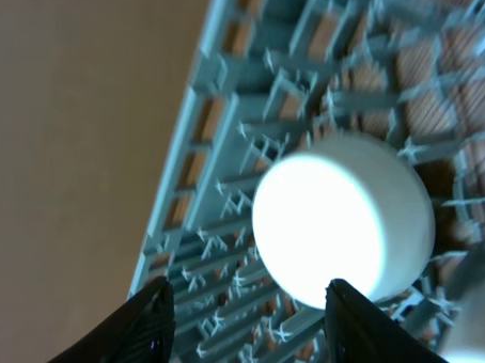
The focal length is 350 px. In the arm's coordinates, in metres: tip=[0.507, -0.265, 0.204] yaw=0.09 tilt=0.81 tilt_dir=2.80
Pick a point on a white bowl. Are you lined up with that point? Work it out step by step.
White bowl: pixel (344, 214)
Where the gripper would land if lowered vertically: (418, 209)
Gap right in the image ≈ -0.026 m
Gap up in the image ≈ 0.000 m
Image right, in the arm's axes = (cos(yaw), sin(yaw)) = (cos(0.09), sin(0.09)) = (0.996, 0.090)
Image up, in the arm's axes = (-sin(yaw), cos(yaw)) = (-0.090, 0.996)
Move = gap right · image right + gap up · image up = -0.026 · (0.996, 0.090) + 0.000 · (-0.090, 0.996) = (-0.026, -0.002) m
Target = tip + move = (0.507, -0.265) + (-0.026, -0.002) = (0.481, -0.267) m
Length of the move = √((-0.026)² + (-0.002)²) = 0.026 m
Lined up (within 0.02 m)? 0.026 ≥ 0.02, so no
